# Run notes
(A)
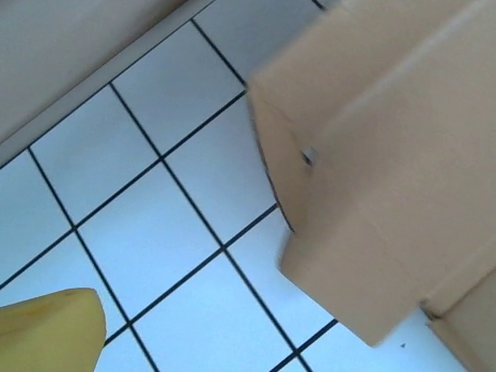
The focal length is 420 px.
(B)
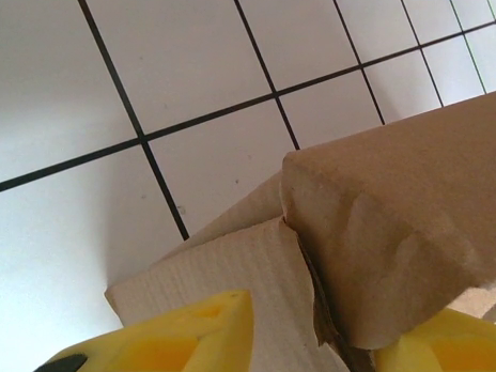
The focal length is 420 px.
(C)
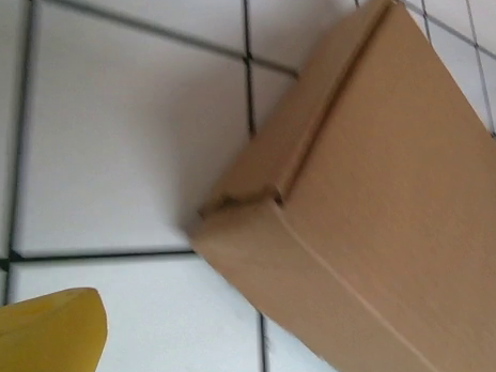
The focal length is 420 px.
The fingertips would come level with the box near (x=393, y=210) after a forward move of 3.6 inches.
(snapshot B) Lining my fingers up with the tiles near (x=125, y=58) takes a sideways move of 4.0 inches to the left.
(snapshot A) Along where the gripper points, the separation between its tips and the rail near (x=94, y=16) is 12.9 inches.
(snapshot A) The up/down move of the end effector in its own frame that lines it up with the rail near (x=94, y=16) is 0.7 inches up.
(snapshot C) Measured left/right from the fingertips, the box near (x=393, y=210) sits 1.5 inches to the right.
